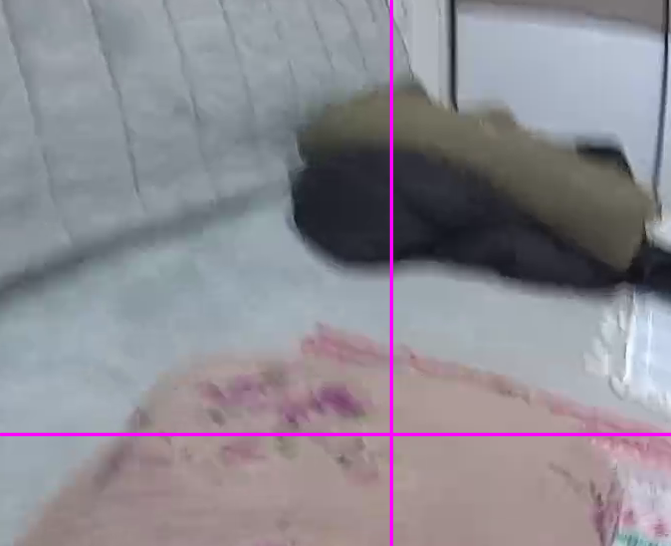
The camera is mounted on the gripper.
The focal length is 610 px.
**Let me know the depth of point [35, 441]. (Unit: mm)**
It's 489 mm away.

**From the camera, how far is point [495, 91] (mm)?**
It's roughly 2070 mm from the lens.

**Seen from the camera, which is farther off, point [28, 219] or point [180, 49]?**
Point [180, 49] is more distant.

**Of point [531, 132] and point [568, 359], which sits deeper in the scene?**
Point [531, 132] lies farther out.

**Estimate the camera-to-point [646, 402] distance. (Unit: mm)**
The depth is 570 mm.

